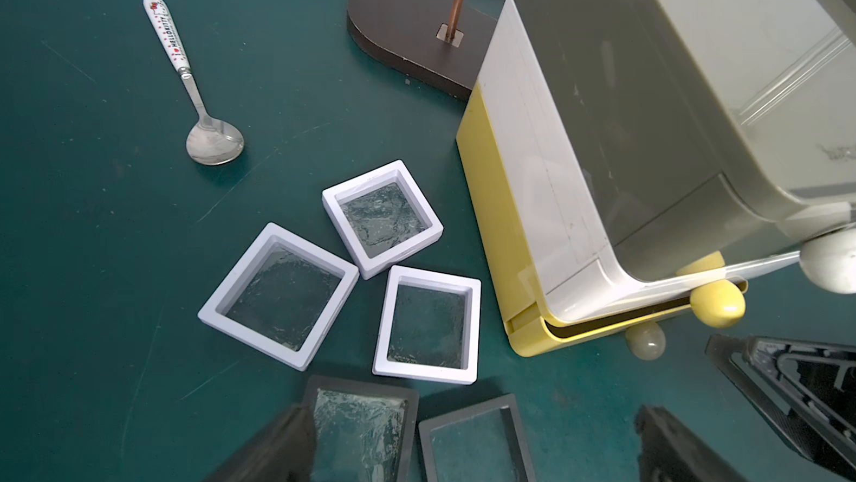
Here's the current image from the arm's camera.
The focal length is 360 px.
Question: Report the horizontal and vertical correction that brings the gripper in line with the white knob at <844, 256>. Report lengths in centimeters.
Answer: right by 16.3, up by 0.3

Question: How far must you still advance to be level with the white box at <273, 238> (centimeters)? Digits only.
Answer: 15.8

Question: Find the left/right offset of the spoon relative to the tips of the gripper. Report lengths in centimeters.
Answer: left by 19.4

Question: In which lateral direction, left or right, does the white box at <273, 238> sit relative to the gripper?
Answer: left

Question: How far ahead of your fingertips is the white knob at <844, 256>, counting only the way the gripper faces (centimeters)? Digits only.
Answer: 7.5

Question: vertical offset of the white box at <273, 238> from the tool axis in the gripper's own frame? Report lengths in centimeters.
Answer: down by 3.4

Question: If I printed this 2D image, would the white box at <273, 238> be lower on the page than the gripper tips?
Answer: no

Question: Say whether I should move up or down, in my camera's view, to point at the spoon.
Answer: up

